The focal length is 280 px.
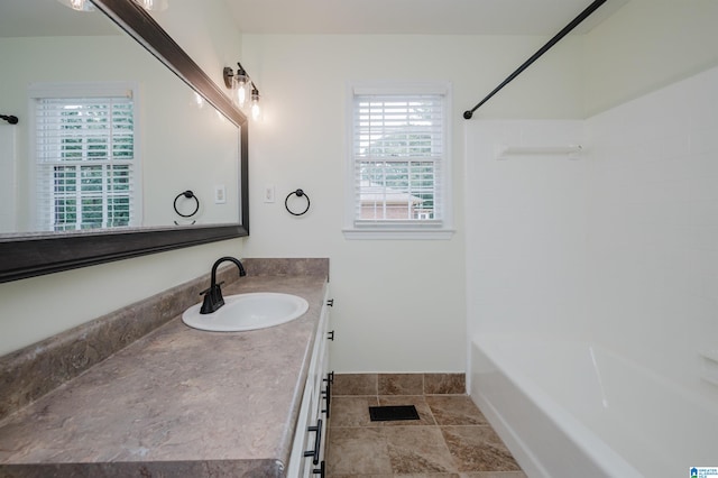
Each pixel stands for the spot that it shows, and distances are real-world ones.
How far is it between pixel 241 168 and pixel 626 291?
2585mm

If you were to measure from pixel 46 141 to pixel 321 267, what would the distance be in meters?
1.47

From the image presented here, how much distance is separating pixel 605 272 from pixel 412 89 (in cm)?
182

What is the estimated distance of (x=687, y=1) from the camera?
142 cm

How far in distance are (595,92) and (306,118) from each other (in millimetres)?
2028

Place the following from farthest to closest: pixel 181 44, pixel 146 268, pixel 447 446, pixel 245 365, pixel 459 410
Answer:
1. pixel 459 410
2. pixel 447 446
3. pixel 181 44
4. pixel 146 268
5. pixel 245 365

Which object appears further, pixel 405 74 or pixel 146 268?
pixel 405 74

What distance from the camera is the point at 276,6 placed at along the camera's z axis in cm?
171

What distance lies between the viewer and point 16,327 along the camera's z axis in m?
0.62

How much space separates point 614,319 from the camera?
1821 mm

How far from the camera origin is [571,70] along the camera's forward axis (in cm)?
200

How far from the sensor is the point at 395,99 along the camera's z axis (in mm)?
2014

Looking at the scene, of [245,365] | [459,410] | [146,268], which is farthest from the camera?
[459,410]

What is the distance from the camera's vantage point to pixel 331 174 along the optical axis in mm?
1975

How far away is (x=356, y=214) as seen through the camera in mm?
2018

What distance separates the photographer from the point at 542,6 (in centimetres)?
173

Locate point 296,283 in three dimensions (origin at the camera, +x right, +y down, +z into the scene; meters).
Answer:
(-0.38, 0.27, 1.69)

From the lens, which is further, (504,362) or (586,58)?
(586,58)

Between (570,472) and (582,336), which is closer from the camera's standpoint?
(570,472)

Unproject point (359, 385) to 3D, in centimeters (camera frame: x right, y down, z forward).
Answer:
(0, 106, 200)

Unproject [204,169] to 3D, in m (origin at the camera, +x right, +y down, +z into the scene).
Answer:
(-0.79, -0.35, 1.42)

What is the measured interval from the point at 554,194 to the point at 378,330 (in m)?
1.60

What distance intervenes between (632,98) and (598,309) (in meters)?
1.37
